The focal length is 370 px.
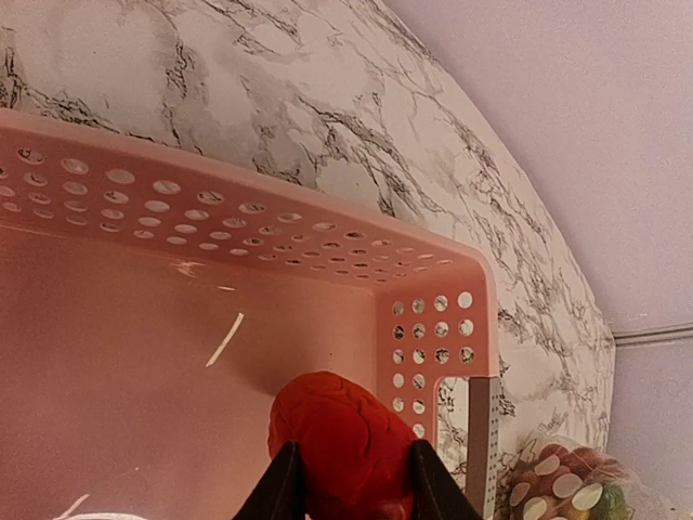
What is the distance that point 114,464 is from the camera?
123 millimetres

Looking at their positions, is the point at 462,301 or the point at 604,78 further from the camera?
the point at 604,78

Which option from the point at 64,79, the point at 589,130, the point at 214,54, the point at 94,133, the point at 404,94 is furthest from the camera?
the point at 589,130

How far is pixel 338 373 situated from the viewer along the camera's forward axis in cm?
20.9

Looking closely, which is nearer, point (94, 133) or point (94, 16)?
point (94, 133)

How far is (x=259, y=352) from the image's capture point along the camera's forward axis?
18.1 cm

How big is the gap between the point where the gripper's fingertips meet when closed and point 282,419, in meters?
0.025

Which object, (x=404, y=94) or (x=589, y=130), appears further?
(x=589, y=130)

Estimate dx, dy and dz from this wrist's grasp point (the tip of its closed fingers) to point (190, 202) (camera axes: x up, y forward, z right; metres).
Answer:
(0.075, 0.018, -0.055)

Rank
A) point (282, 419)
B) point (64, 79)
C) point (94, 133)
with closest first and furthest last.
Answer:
point (94, 133) < point (282, 419) < point (64, 79)

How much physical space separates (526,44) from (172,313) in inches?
16.84

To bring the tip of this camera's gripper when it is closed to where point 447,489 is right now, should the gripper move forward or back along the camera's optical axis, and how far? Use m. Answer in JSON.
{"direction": "back", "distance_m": 0.026}

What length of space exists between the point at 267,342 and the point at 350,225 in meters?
0.085

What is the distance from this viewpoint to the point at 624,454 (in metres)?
0.608

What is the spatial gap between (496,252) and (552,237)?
0.681 ft

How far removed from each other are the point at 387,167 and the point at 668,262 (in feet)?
2.007

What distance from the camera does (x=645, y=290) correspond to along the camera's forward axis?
0.594 meters

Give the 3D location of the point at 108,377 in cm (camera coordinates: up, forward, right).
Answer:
(-4.8, 13.1, -10.7)

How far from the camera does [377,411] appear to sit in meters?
0.094

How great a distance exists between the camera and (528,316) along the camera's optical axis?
398mm

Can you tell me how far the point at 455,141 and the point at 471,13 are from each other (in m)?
0.153

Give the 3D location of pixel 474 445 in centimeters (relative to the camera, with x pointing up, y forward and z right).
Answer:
(-9.3, 16.8, 6.3)

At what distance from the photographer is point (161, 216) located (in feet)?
0.394

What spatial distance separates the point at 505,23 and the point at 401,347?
14.15 inches

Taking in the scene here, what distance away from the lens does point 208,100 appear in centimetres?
18.7

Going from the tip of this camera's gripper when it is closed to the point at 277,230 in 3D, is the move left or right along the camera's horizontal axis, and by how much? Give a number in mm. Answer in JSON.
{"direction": "left", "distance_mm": 30}

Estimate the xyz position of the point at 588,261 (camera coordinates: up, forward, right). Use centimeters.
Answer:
(1.1, 59.1, 44.3)
